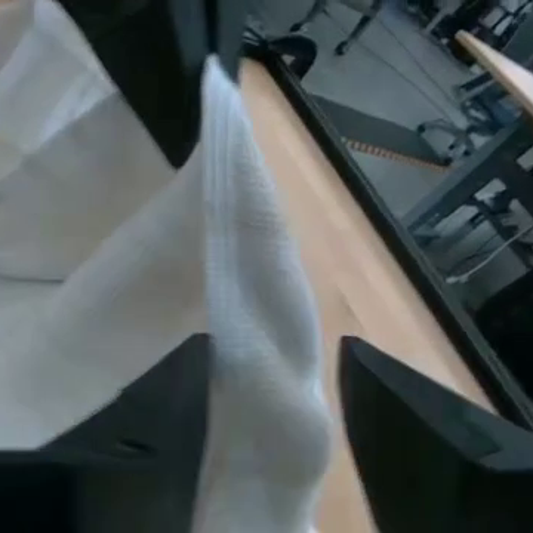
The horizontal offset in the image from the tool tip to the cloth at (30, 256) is 108 mm left.
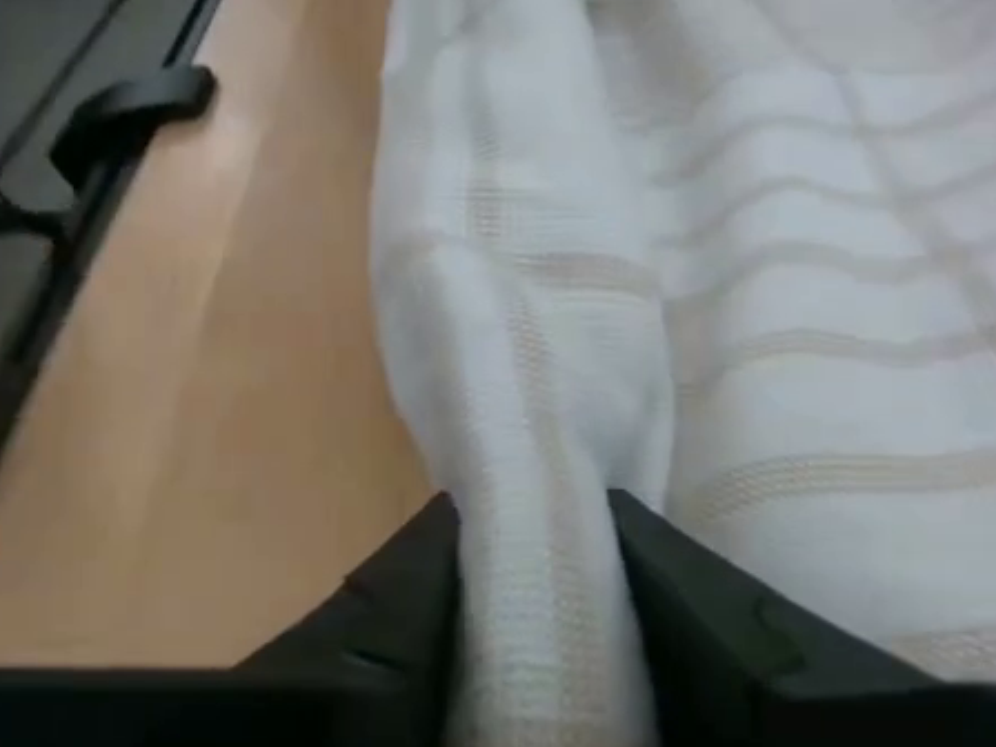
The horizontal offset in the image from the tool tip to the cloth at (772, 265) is 52 mm right.
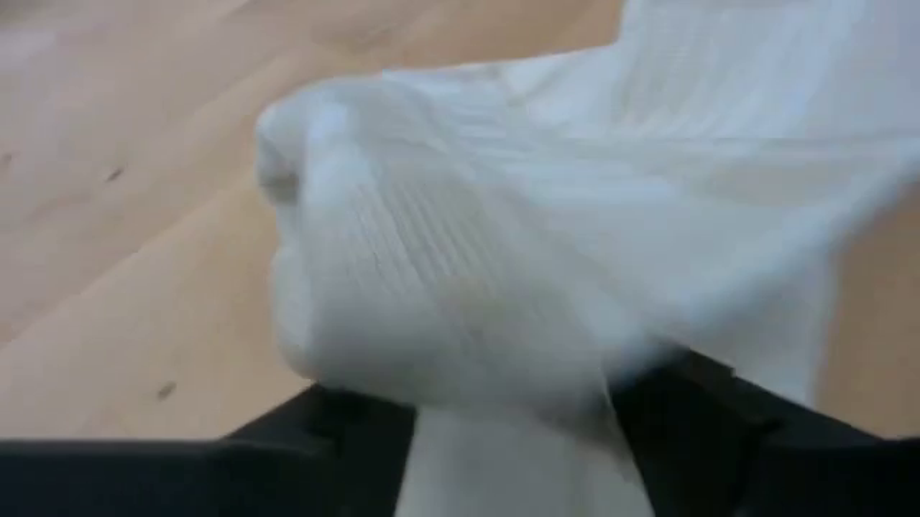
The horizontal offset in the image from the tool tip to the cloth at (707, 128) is 86 mm right.
